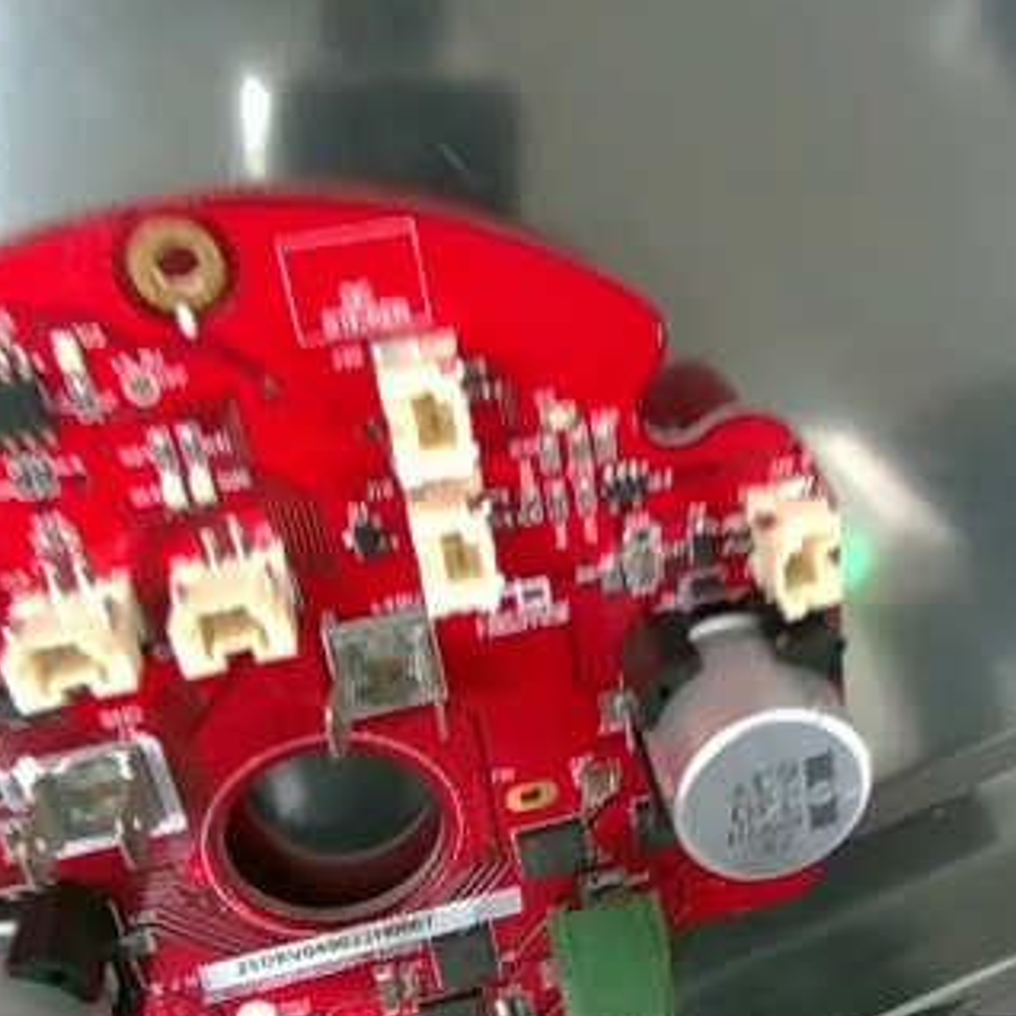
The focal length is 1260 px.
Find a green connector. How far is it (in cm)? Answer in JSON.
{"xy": [615, 982], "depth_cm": 11.0}
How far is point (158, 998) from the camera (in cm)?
10.8
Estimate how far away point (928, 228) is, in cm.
11.3
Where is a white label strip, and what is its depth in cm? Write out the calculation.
Location: (407, 931)
Edge pixels: (199, 983), (522, 904)
Size in the image = sqrt((522 - 199)^2 + (983 - 904)^2) = 333 px
Real size ≈ 2.9 cm
Distance = focal length * real size / size in the image = 1260 * 2.9 / 333 = 11.0 cm
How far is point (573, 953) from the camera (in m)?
0.113
